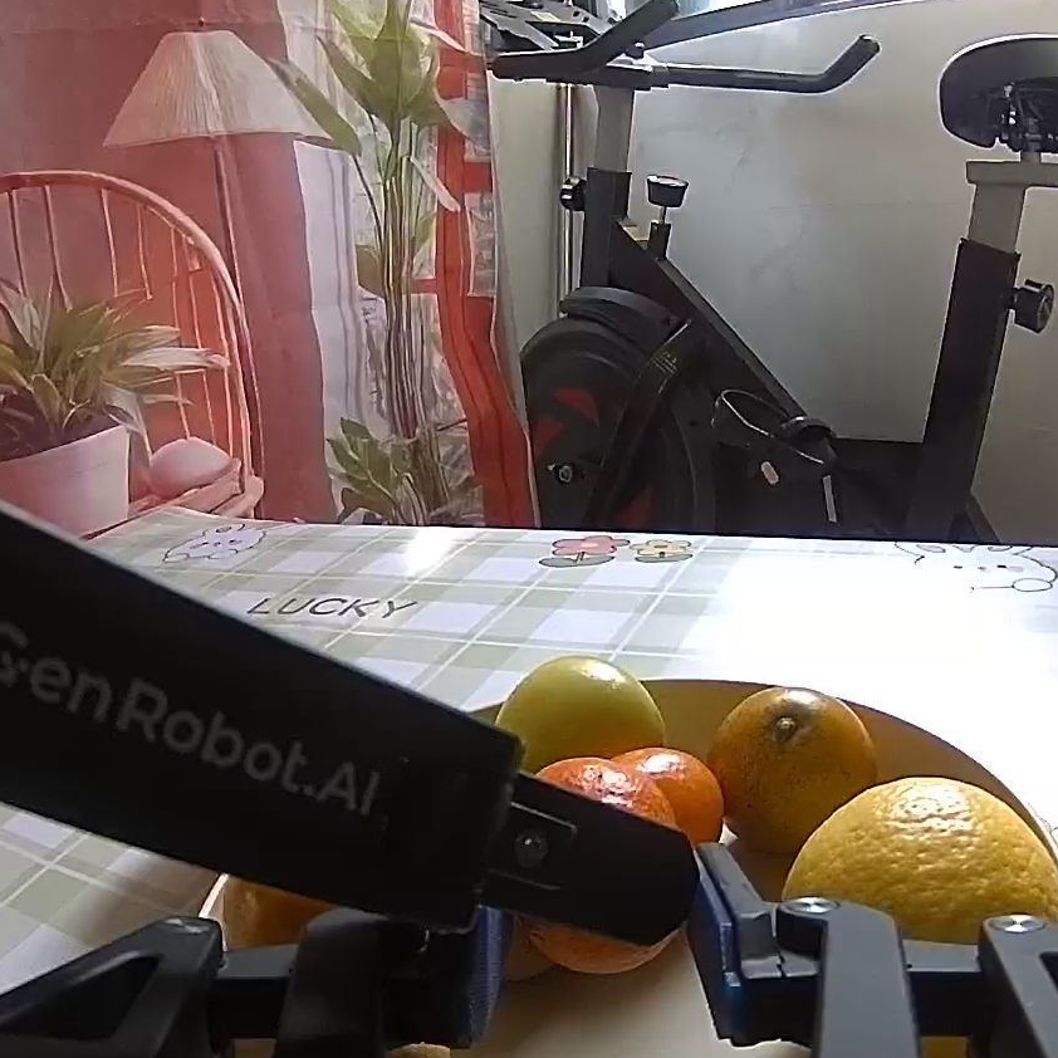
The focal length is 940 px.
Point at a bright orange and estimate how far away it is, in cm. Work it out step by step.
Position in the image: (695, 794)
Opposite edges: (646, 748), (722, 827)
Apparent size = sqrt((722 - 646)^2 + (827 - 748)^2) = 110 px
Actual size: about 2.5 cm
Distance = focal length * actual size / apparent size = 940 * 2.5 / 110 = 21.4 cm
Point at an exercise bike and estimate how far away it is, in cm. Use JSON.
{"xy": [660, 426], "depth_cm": 120.7}
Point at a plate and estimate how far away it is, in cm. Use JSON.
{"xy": [576, 1044], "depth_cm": 18.1}
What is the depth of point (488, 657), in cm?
37.0
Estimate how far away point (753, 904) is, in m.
0.115
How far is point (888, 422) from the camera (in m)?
1.294
